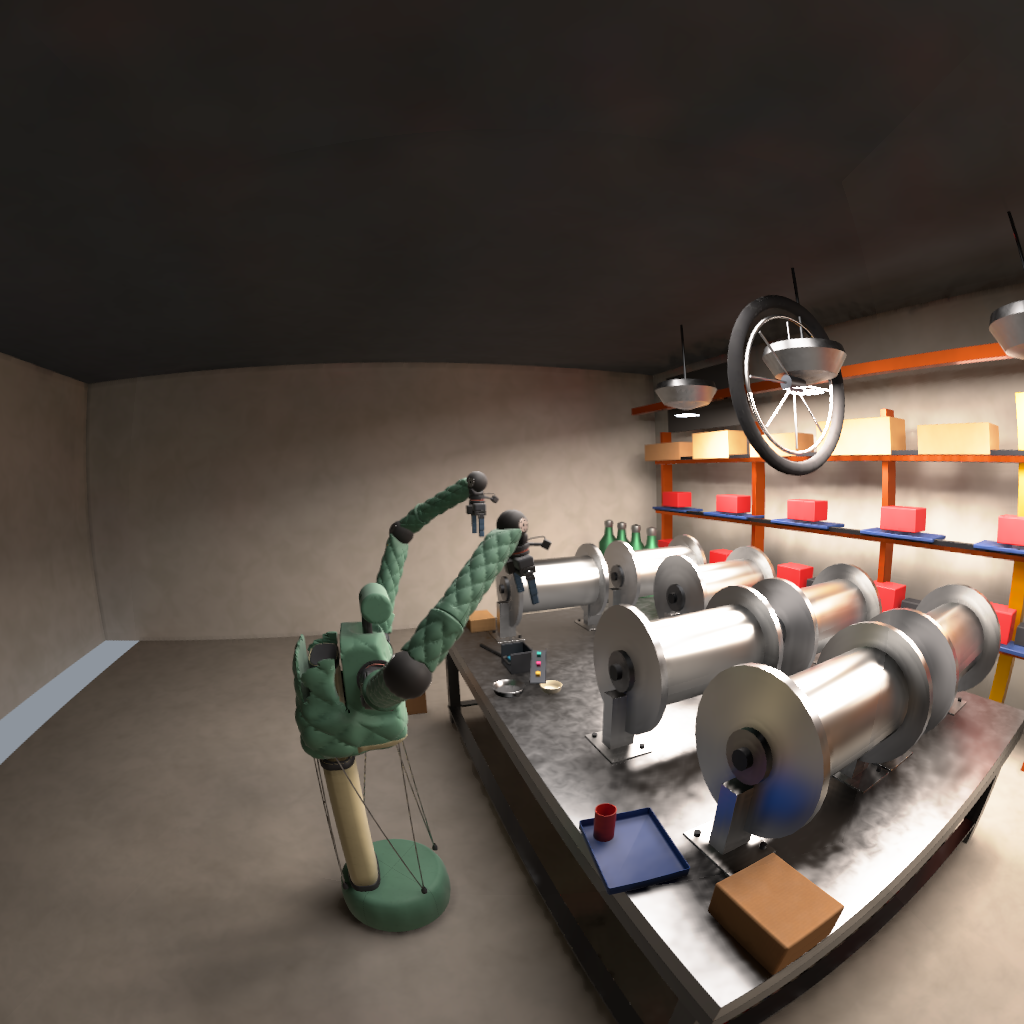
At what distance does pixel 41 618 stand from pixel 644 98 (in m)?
6.774

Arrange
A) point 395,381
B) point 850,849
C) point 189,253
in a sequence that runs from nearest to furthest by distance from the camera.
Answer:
point 850,849, point 189,253, point 395,381

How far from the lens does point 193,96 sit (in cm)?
107.4

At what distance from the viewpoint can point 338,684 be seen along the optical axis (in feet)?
5.427

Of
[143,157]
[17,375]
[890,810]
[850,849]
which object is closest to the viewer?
[850,849]

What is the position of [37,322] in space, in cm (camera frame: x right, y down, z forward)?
(-403.3, -161.1, 250.8)

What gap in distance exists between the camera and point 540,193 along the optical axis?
7.262 ft

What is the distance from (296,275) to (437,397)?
3.319 meters

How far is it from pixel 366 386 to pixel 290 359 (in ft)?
3.492

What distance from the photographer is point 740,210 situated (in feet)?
7.241

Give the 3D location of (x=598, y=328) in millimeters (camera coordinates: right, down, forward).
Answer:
(906, -1922, 4814)

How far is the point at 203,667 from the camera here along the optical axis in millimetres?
4597

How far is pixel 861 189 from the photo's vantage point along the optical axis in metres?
1.698

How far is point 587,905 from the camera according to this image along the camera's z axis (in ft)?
5.897

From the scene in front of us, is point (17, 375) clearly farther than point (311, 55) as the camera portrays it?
Yes

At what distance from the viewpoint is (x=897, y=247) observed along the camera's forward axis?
217.9 centimetres

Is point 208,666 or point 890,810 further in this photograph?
point 208,666

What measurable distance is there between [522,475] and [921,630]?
5.606 meters

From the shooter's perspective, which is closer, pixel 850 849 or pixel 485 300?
pixel 850 849

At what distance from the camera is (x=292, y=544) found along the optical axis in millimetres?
5822

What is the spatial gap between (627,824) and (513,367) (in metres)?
6.026

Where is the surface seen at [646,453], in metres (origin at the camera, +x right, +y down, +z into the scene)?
(1.801, -0.783, 6.335)

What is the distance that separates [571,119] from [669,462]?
4834 mm
